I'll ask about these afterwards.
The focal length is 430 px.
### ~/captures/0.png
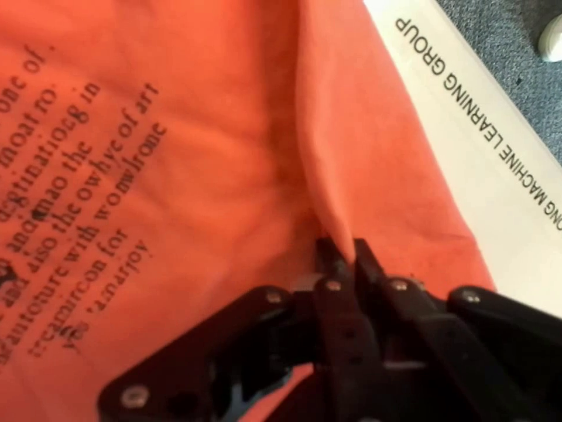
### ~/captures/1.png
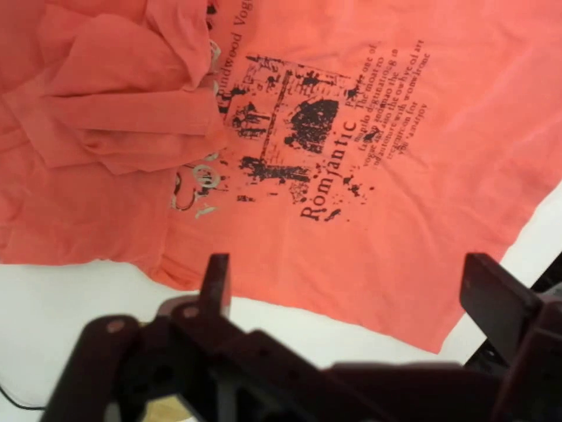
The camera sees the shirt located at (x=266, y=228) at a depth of 16.7 inches.
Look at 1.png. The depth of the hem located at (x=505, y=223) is 17.0 inches.
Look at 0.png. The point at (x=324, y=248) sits 6.2 inches from the camera.
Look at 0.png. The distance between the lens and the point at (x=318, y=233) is 6.5 inches.
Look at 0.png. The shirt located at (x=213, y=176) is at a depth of 5.9 inches.
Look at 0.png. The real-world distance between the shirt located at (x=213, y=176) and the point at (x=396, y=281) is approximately 2.8 inches.
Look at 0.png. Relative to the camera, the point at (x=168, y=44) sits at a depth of 5.4 inches.
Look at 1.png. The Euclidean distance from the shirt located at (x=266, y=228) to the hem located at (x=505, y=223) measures 9.2 inches.
